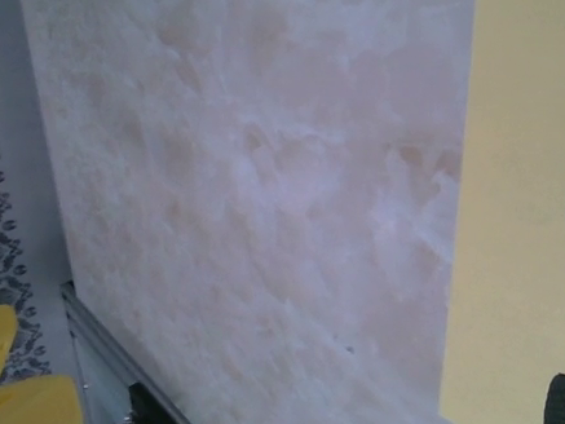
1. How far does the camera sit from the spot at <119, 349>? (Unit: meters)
0.533 m
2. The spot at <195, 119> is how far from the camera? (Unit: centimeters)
29.2 cm
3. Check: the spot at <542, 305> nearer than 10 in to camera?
yes
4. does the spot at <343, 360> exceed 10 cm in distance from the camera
yes
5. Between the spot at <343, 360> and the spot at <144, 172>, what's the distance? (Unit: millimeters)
205 mm
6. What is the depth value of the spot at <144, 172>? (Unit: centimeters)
37.0 cm
